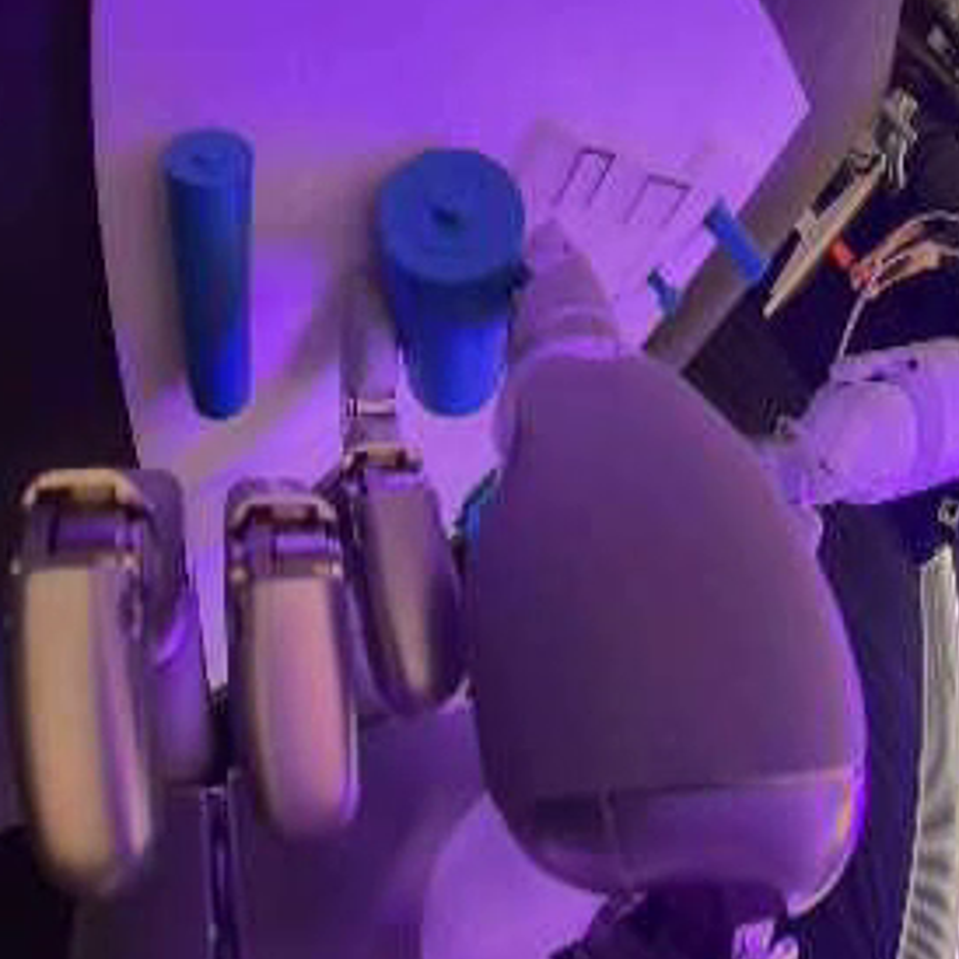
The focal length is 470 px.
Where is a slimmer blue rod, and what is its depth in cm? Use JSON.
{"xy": [215, 271], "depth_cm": 7.0}
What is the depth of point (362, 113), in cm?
8.7
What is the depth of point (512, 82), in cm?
10.5
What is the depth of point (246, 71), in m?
0.066
